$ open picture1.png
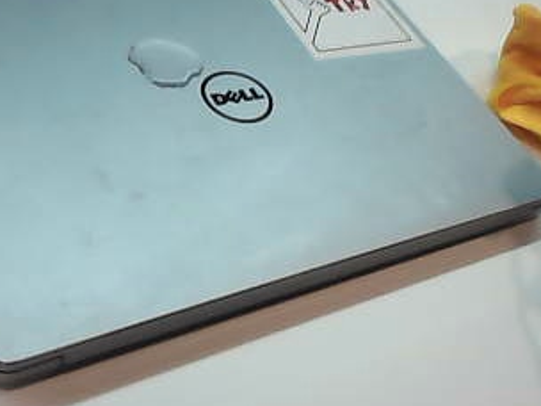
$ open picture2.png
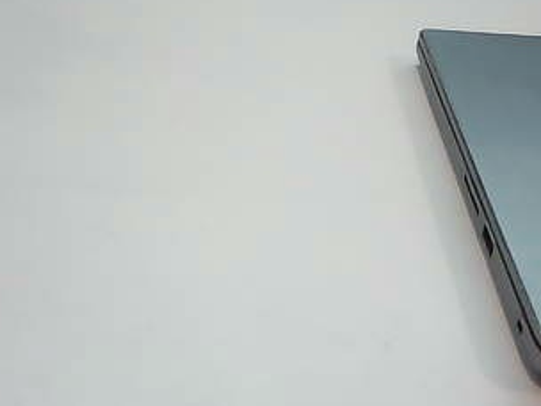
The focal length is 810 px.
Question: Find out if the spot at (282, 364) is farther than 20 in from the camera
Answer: Nope.

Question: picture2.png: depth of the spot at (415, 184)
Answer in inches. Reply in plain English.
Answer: Judging by eye, the spot at (415, 184) is 14.1 in from the camera.

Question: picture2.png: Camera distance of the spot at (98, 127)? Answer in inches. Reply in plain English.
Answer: From the lens, the spot at (98, 127) is about 14.8 in away.

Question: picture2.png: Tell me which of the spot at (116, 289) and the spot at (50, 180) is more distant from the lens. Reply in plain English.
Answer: As for the spot at (116, 289) and the spot at (50, 180), the farther away is the spot at (50, 180).

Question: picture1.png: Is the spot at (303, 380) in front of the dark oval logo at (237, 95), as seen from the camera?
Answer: Yep.

